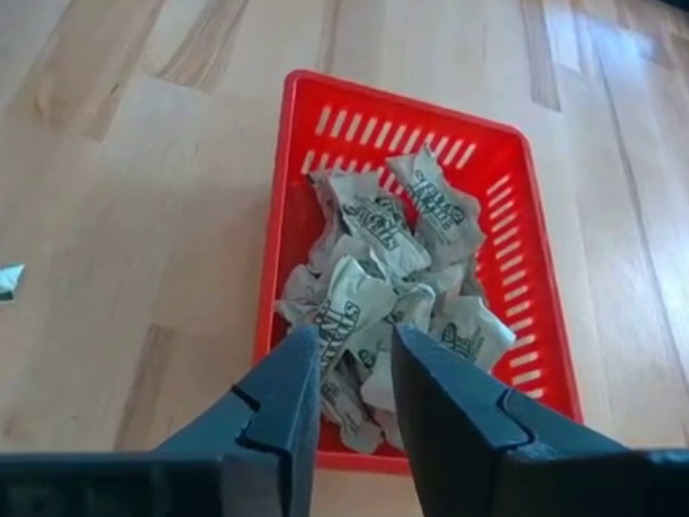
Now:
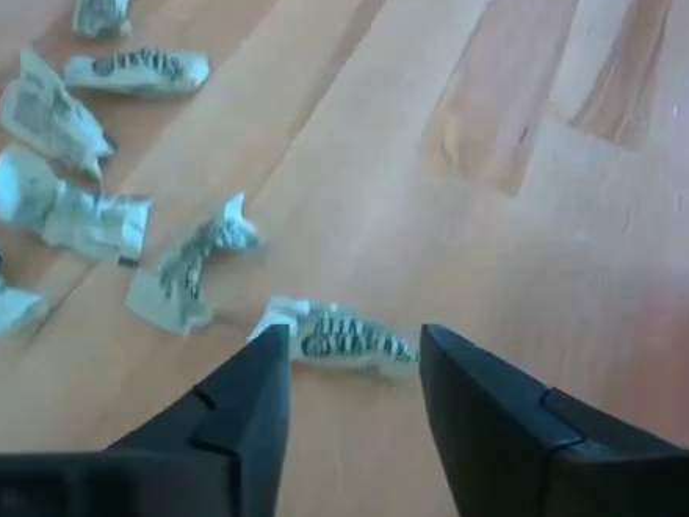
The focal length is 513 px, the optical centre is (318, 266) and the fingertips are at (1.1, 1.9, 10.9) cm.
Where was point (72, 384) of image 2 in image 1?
out of view
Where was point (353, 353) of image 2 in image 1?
out of view
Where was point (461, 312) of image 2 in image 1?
[43, 241]
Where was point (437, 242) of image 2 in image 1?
[27, 184]
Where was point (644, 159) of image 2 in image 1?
[218, 99]
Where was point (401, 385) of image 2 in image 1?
out of view
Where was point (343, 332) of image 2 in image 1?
out of view
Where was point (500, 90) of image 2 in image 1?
[96, 49]
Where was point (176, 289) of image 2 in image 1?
out of view
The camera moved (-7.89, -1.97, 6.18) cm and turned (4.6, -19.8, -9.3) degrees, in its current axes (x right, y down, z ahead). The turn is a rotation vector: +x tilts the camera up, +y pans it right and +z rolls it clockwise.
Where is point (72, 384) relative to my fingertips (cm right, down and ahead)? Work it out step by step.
In image 1: out of view, so can't triangulate
Depth by eye ≈ 14.5 cm
Right of the camera = (x - centre x) × depth / focal length = (72 - 318) × 14.5 / 513 = -7.0 cm
Down from the camera = (y - centre y) × depth / focal length = (384 - 266) × 14.5 / 513 = 3.3 cm
Offset = (right, down, depth) - fingertips = (-7.0, 3.3, 14.5) - (1.1, 1.9, 10.9) = (-8.1, 1.4, 3.6) cm
Between the fingers? no
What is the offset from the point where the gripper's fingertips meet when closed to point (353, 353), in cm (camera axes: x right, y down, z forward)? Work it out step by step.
In image 1: out of view, so can't triangulate
Depth by eye ≈ 14.4 cm
Right of the camera = (x - centre x) × depth / focal length = (353 - 318) × 14.4 / 513 = 1.0 cm
Down from the camera = (y - centre y) × depth / focal length = (353 - 266) × 14.4 / 513 = 2.4 cm
Offset = (right, down, depth) - fingertips = (1.0, 2.4, 14.4) - (1.1, 1.9, 10.9) = (-0.1, 0.5, 3.5) cm
Between the fingers? no
